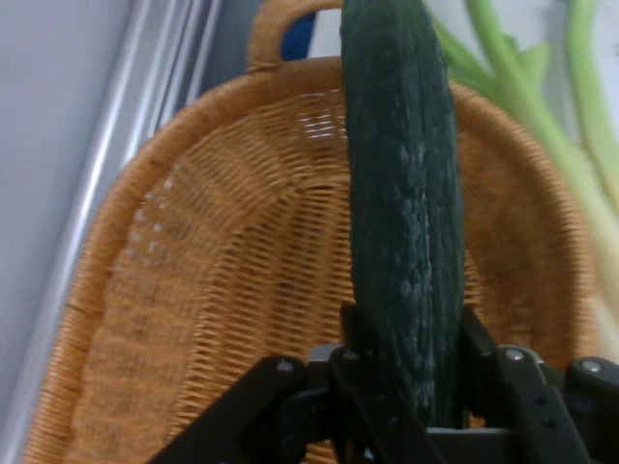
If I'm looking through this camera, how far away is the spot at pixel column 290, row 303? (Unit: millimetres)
The camera is 361 millimetres from the spot at pixel column 290, row 303.

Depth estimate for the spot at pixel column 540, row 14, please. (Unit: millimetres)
Approximately 386 millimetres.

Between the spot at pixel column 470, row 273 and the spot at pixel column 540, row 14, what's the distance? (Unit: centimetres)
I'd say 18.0 centimetres.

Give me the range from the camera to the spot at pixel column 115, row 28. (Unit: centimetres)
Looks like 56.0 centimetres.

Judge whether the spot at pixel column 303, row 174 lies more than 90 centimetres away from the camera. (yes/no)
no

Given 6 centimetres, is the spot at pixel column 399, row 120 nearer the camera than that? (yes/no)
no

